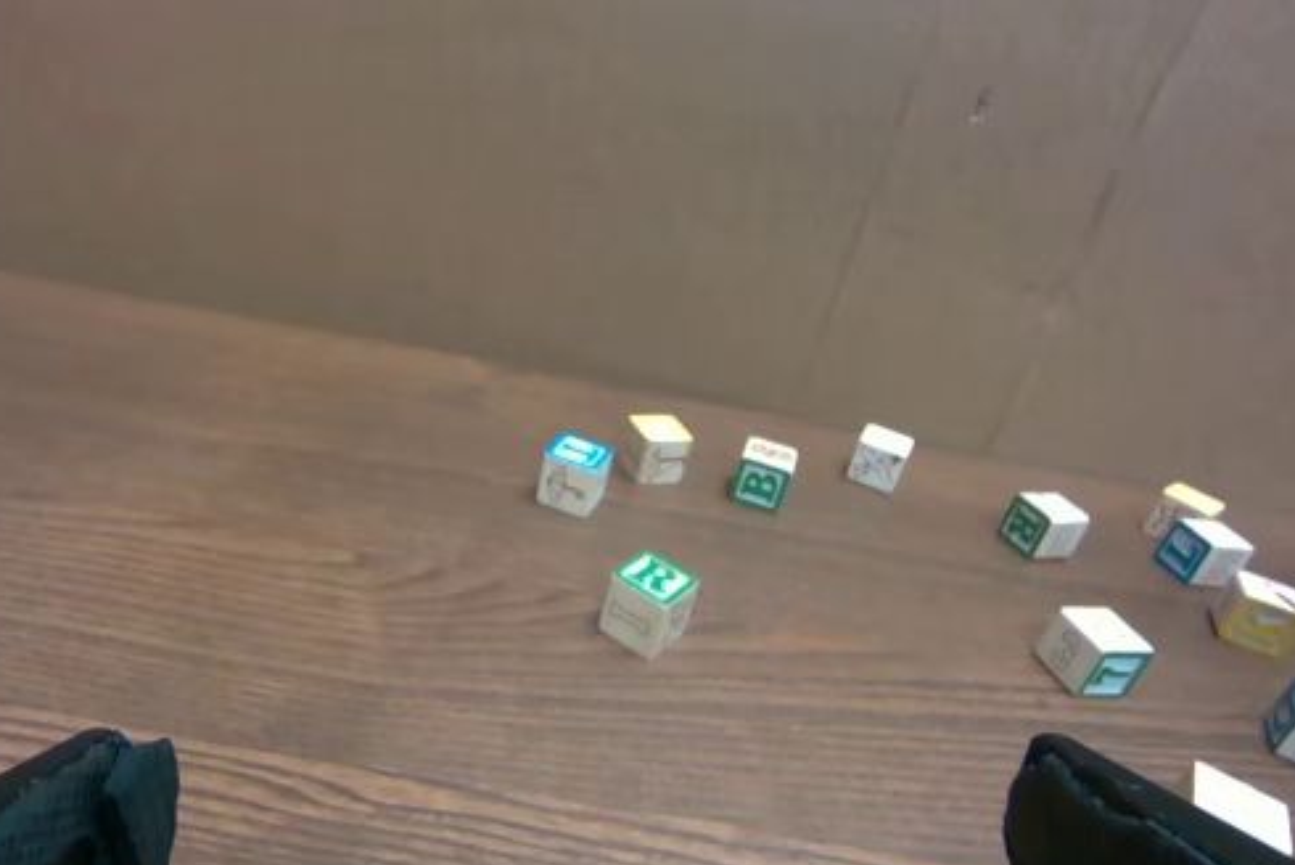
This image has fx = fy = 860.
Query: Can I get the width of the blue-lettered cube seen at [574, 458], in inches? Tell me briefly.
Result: The width across the blue-lettered cube seen at [574, 458] works out to 1.4 inches.
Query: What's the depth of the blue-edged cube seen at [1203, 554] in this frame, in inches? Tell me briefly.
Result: Measured from the camera, the blue-edged cube seen at [1203, 554] is 19.5 inches away.
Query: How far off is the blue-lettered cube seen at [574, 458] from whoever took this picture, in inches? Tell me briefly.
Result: The depth of the blue-lettered cube seen at [574, 458] is 17.7 inches.
